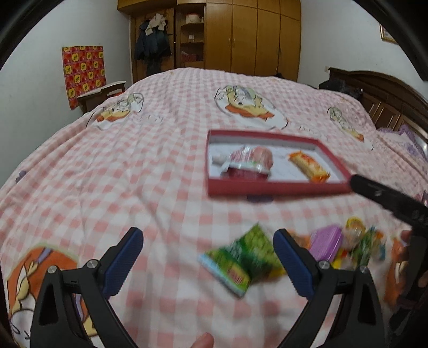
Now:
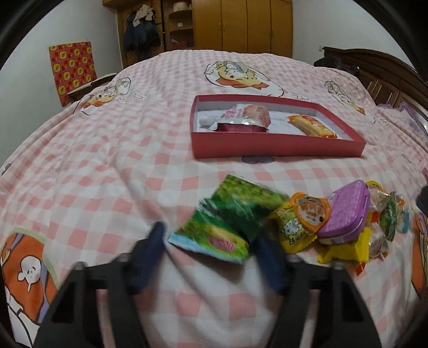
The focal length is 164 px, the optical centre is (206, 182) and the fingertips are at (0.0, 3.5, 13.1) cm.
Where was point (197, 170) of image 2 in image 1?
[212, 209]
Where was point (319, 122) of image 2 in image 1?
[316, 162]
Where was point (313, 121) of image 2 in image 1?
[310, 161]
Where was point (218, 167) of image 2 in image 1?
[228, 207]
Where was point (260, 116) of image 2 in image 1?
[265, 160]
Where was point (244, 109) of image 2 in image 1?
[251, 152]
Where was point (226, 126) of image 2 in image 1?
[235, 169]
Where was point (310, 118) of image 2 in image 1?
[308, 158]
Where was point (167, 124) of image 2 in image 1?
[183, 157]
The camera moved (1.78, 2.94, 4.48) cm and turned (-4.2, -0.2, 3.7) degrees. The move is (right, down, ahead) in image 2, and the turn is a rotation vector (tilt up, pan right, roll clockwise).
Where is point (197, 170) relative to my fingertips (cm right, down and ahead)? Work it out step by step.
In image 1: (212, 209)
Lens distortion: small
Corrected for the turn = (212, 209) rotated by (4.2, 0.2, -3.7) degrees = (214, 196)
Parallax in y = 196 − 170 = 26 px
Pixels from centre = 196 − 182 = 14 px
Depth = (focal length × move down − pixels from centre × move ahead) ÷ parallax = (164 × 2.94 − 14 × 4.48) ÷ 26 = (482.16 − 62.72) ÷ 26 = 419.44 ÷ 26 = 16.1 cm
Right of the camera = (x − centre x) × depth ÷ focal length = (197 − 206) × 16.1 ÷ 164 = -0.9 cm
Down from the camera = (y − centre y) × depth ÷ focal length = (170 − 182) × 16.1 ÷ 164 = -1.2 cm
From the fingertips = (right, down, depth) − fingertips = (-0.9, -1.2, 16.1) − (0.0, 3.5, 13.1) = (-0.9, -4.7, 3.0) cm
Between the fingers? no
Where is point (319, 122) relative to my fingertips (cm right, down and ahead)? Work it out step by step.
In image 1: (316, 162)
Lens distortion: too large to triangulate
Depth by eye ≈ 22.0 cm
Right of the camera ≈ 19.5 cm
Down from the camera ≈ -10.5 cm
From the fingertips = (right, down, depth) − fingertips = (19.5, -10.5, 22.0) − (0.0, 3.5, 13.1) = (19.5, -14.0, 8.9) cm
Between the fingers? no
